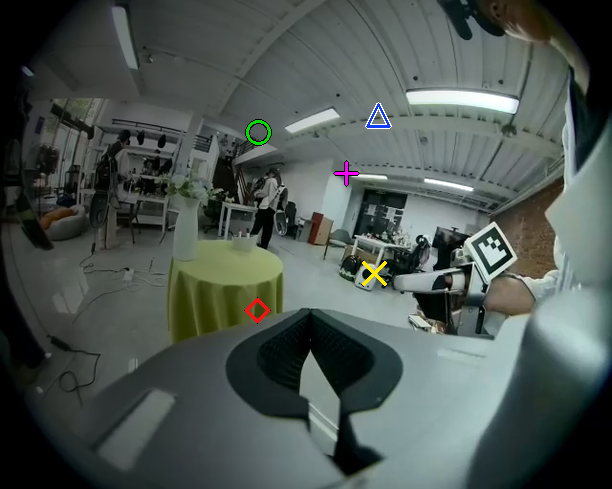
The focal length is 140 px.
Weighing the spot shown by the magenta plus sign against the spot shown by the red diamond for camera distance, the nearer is the spot shown by the red diamond.
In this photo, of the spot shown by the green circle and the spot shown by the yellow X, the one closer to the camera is the spot shown by the yellow X.
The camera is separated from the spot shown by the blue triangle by 1.8 m.
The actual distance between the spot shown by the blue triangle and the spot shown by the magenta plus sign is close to 2.8 m.
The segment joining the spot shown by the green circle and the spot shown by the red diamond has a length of 4.2 m.
